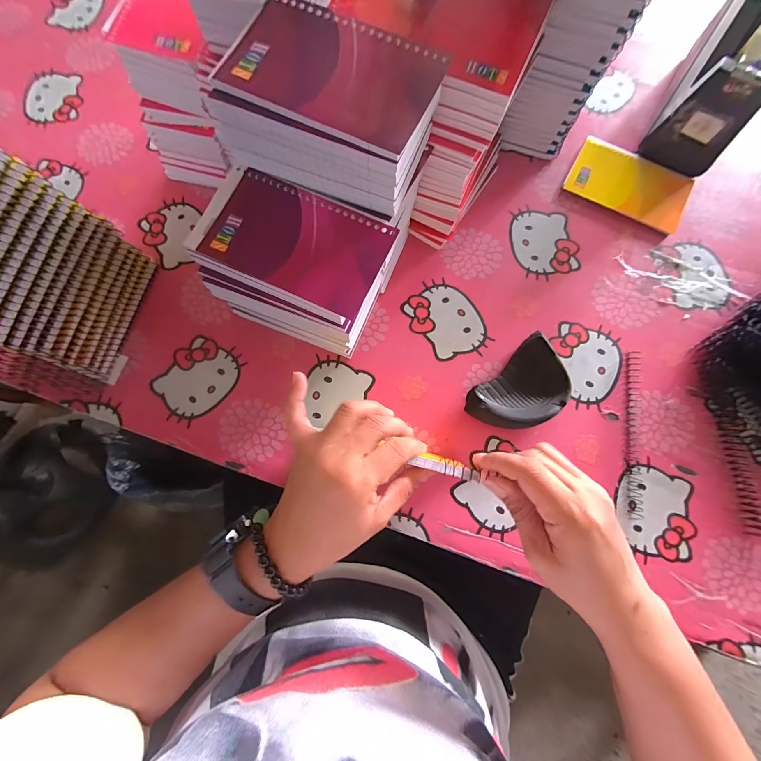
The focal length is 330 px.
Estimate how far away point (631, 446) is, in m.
0.315
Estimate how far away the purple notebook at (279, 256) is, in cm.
24.7
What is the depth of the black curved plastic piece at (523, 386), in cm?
31.6
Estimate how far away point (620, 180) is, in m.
0.376
